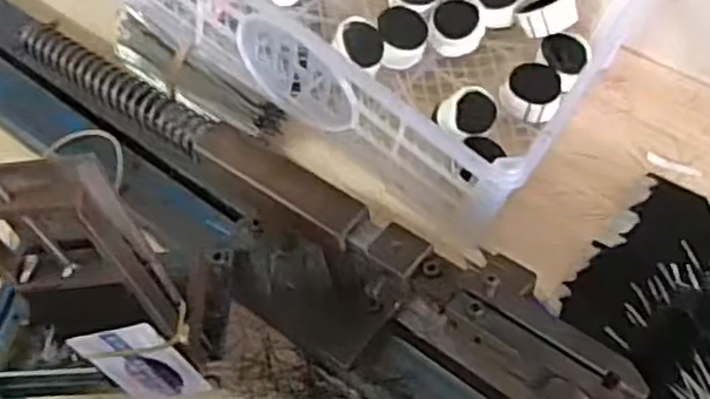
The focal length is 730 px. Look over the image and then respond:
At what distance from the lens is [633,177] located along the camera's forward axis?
0.64m

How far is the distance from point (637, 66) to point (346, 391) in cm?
42.3

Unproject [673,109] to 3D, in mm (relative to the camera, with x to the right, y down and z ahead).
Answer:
(303, -85, 684)

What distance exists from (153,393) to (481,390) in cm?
22.2

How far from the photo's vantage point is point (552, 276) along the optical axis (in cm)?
58.4

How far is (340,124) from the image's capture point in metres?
0.63

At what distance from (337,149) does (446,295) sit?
10.57 inches

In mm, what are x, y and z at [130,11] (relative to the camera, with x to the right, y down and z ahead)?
(-194, -163, 669)

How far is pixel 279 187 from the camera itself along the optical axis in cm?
46.9

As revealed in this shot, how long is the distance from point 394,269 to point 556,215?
0.804 ft

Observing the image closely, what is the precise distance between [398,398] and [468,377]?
0.170 ft

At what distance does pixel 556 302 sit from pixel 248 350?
0.25 meters

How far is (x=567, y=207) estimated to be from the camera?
0.63 meters

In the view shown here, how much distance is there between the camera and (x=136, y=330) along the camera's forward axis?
0.44 m

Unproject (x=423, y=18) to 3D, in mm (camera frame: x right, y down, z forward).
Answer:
(65, -167, 690)

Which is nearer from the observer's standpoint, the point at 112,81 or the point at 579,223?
the point at 112,81

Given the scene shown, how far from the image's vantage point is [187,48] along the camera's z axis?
0.67m

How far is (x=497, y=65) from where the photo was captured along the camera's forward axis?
0.70 m

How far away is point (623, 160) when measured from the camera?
0.65 metres
